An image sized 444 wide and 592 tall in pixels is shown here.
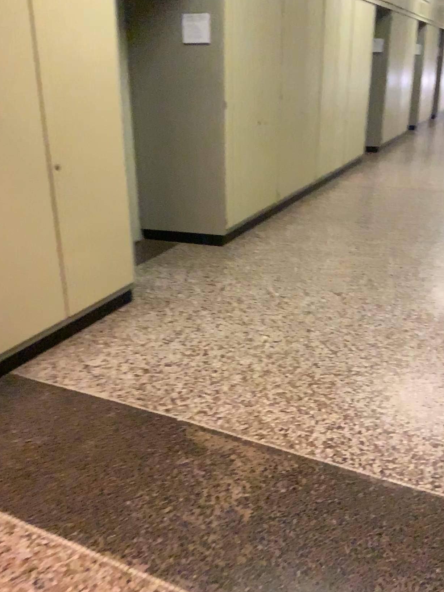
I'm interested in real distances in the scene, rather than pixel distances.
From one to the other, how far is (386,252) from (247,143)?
1447 mm

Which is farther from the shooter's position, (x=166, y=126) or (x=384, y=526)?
(x=166, y=126)

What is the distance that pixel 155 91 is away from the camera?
4597 millimetres

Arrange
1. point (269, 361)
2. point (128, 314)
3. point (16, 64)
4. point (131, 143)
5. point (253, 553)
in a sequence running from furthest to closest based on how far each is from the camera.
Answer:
point (131, 143)
point (128, 314)
point (269, 361)
point (16, 64)
point (253, 553)

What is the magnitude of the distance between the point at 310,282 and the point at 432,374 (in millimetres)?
1373

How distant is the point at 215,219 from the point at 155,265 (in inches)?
27.7

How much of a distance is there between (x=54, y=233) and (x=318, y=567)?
2.04 metres

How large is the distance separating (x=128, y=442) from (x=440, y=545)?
1208mm

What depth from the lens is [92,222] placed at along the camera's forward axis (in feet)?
10.7

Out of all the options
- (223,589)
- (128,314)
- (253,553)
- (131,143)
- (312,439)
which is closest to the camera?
(223,589)

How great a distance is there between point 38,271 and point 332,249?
2616 mm

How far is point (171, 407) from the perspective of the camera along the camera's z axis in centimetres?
262

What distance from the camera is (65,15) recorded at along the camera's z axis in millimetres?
2819

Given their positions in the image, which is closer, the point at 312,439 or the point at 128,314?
the point at 312,439

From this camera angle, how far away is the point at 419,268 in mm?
4318

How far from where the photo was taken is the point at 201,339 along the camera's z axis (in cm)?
326

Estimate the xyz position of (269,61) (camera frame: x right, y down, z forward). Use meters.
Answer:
(0.40, -1.96, 4.82)

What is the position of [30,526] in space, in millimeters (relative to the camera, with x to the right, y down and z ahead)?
(-633, 762, 1939)

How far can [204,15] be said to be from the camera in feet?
14.2

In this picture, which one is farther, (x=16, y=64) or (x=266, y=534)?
(x=16, y=64)

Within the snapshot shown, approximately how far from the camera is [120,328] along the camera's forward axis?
11.1ft

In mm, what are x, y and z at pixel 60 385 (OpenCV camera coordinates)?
(-770, 426, 2782)

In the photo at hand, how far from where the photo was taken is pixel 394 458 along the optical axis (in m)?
2.25
